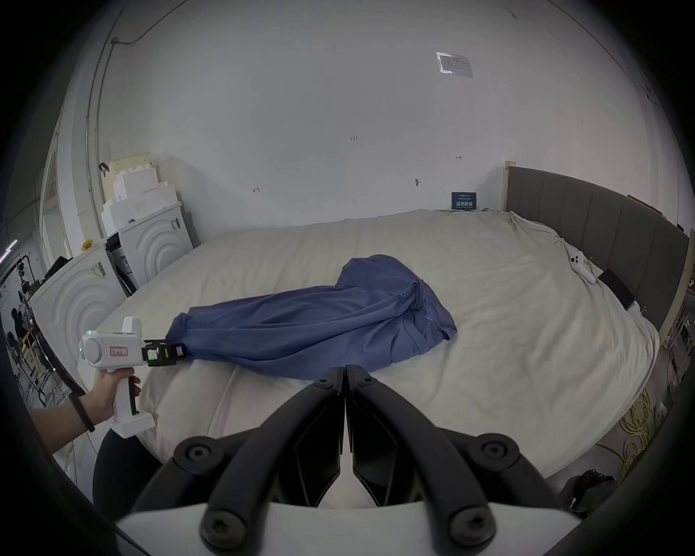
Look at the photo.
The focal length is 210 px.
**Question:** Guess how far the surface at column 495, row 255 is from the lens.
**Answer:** 55 cm

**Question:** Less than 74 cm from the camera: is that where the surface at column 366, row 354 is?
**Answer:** yes

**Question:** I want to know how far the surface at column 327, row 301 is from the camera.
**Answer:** 46 cm

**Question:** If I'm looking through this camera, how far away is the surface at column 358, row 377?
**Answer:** 9 cm

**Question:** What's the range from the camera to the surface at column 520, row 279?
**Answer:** 43 cm

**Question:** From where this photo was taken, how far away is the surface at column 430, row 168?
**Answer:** 104 cm

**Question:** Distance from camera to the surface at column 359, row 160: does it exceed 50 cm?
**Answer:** yes

